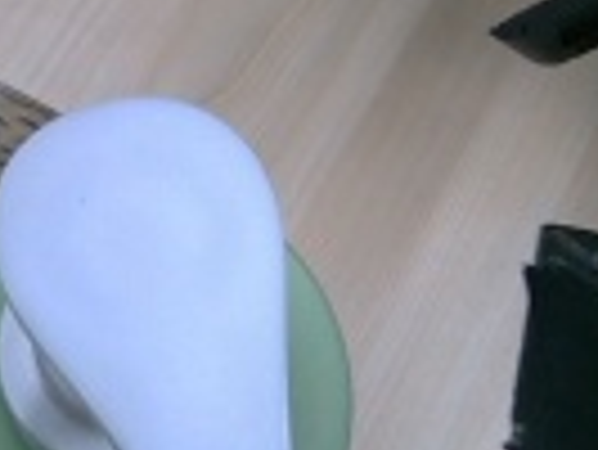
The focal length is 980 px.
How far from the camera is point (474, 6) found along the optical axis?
42.5cm

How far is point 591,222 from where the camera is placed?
15.70 inches

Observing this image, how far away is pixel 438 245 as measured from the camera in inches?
15.08

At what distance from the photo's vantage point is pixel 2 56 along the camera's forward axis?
14.78 inches

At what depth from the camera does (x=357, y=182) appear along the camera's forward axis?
386 millimetres

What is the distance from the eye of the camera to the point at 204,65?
391mm

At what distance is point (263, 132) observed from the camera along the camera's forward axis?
0.385m

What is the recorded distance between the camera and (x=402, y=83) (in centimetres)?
40.6

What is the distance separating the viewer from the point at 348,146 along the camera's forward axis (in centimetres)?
39.1
